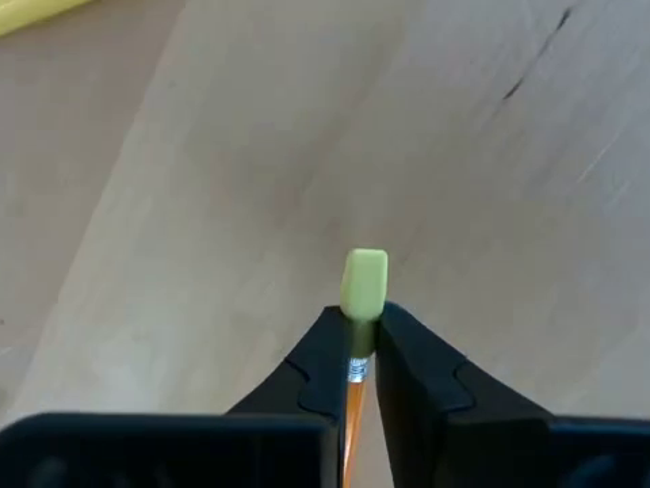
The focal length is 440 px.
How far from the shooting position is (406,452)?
66 millimetres

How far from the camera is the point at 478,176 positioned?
0.358 ft

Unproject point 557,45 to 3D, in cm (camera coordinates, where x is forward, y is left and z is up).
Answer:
(9.7, -5.0, 4.3)

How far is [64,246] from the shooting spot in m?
0.127

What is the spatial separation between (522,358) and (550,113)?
67mm

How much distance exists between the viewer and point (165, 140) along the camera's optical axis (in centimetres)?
11.3

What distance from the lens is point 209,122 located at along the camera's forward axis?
0.110m

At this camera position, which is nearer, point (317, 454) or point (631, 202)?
point (317, 454)

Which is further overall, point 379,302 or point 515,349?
point 515,349

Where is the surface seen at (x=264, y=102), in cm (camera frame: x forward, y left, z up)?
(10.7, 1.5, 3.5)

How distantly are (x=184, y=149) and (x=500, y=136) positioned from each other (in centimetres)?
7.8

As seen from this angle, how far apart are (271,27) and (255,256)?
58mm

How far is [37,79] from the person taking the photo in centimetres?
11.0

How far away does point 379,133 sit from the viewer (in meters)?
0.108

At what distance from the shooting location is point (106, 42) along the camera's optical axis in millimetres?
105

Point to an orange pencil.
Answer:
(354, 387)

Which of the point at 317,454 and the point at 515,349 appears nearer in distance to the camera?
the point at 317,454

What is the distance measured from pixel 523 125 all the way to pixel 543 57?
0.57 inches

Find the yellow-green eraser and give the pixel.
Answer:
[364, 282]
